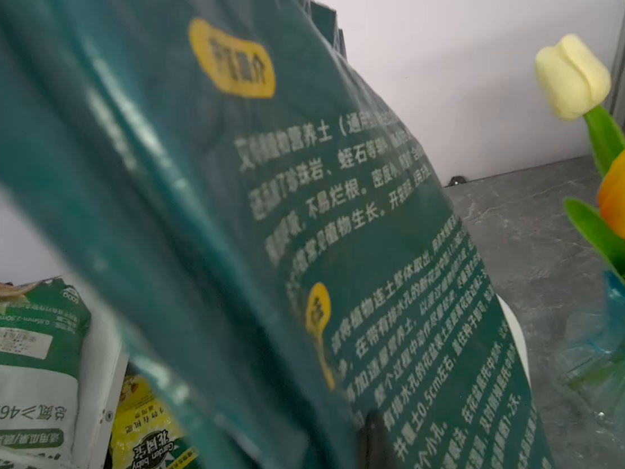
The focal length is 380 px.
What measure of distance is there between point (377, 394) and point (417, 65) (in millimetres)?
449

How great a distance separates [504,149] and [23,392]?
1.929ft

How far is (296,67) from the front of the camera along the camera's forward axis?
0.10m

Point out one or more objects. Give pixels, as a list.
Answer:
- green bag [214, 184]

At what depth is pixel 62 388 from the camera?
1.016 feet

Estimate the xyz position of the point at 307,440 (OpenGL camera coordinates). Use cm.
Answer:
(-0.1, -3.7, -7.4)

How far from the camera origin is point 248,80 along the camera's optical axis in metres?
0.08

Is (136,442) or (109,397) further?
(136,442)

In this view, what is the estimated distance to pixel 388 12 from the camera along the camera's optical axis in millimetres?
421

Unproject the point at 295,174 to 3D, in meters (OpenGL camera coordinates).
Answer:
(-0.004, 0.013, -0.090)

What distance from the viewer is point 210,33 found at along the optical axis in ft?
0.24

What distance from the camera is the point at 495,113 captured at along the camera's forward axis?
1.630 ft

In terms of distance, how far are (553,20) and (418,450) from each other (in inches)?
19.60

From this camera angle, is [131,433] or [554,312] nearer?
[554,312]

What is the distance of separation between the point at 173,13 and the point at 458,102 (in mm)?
497

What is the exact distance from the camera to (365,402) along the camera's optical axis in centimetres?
9.1

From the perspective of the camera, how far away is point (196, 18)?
0.227 ft
